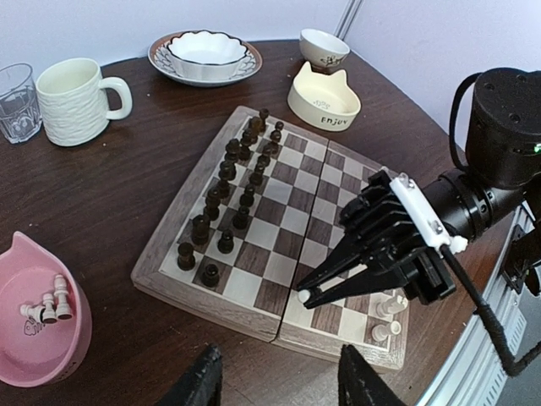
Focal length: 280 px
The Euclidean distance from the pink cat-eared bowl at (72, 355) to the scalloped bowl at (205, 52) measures 20.3 inches.
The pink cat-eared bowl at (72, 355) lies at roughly 6.6 inches from the camera.
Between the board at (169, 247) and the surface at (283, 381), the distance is 6.6 inches.
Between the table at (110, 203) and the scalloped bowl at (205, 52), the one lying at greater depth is the scalloped bowl.
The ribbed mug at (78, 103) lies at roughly 10.6 inches from the camera.
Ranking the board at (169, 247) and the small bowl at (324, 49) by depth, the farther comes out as the small bowl.
